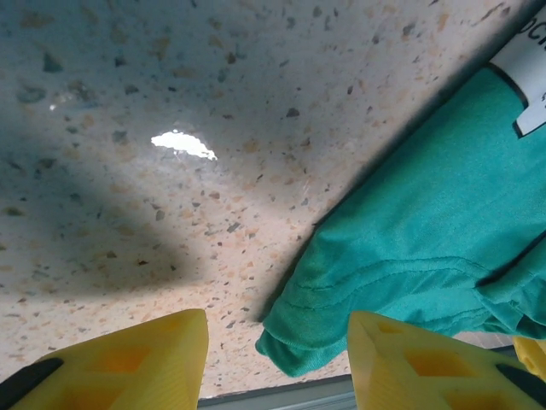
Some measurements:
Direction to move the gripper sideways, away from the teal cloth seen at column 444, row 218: left.
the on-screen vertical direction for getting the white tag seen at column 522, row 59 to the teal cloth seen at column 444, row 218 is down
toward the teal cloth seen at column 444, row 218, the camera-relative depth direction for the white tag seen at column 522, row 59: farther
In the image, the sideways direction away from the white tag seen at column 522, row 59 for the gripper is left.
